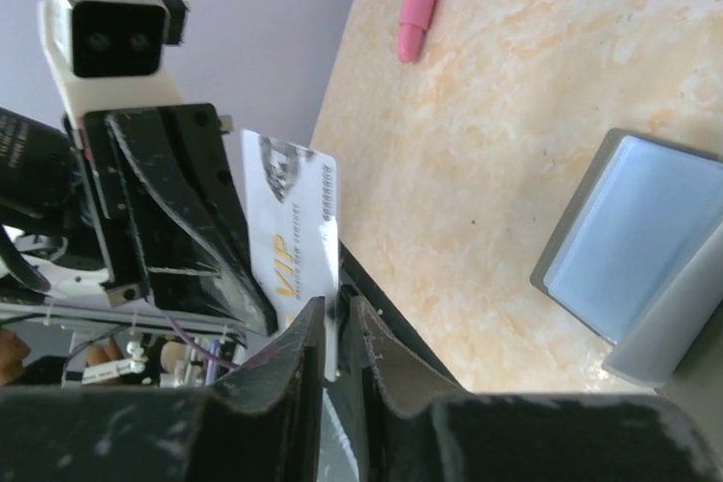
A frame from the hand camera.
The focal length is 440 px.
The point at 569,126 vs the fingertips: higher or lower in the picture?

higher

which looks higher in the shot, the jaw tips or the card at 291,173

the card at 291,173

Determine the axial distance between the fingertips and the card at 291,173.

roughly 30 mm

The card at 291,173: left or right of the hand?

left

